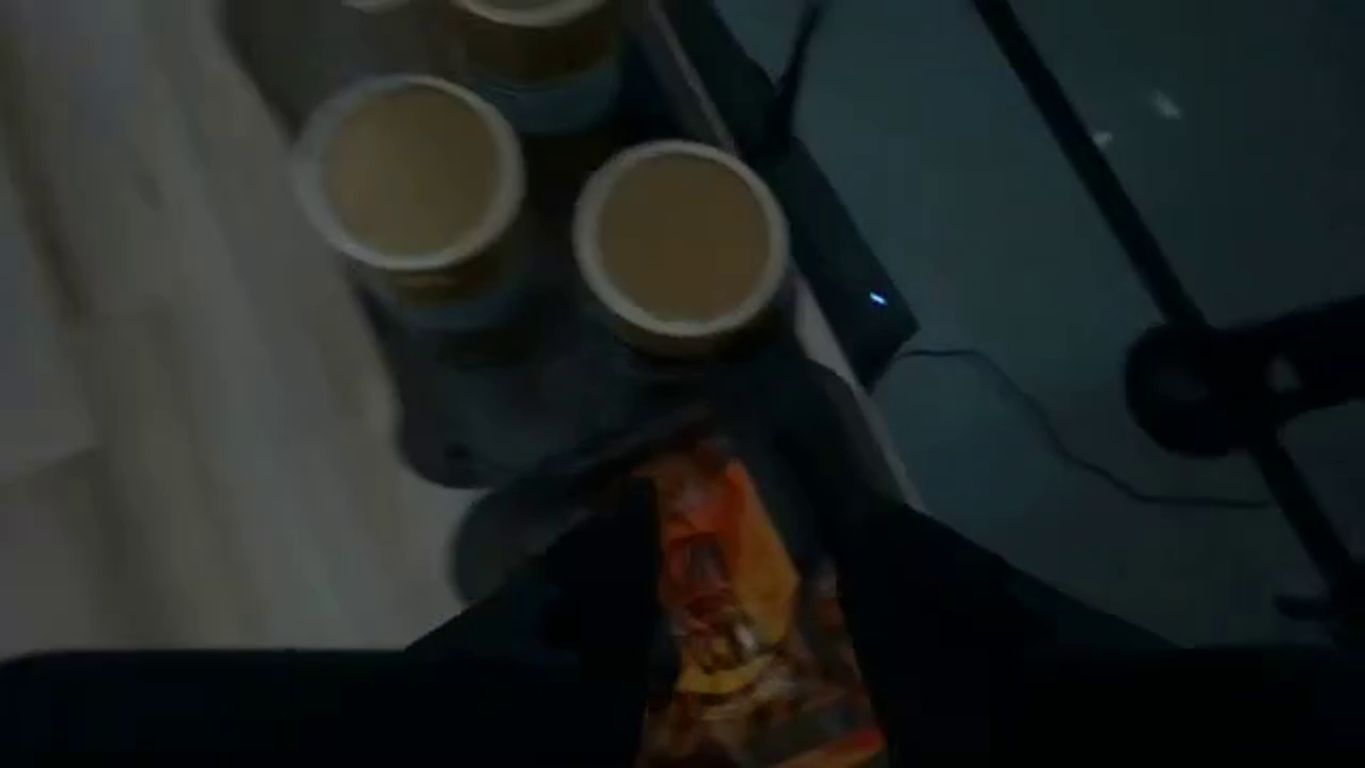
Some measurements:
Input: To grasp the tan-lidded jar at (679, 222), what opening width is needed? Round it. Don't use digits.
Output: six centimetres
Input: Estimate the camera's range to the tan-lidded jar at (679, 222). Round it. Don't use digits.
Output: twenty centimetres
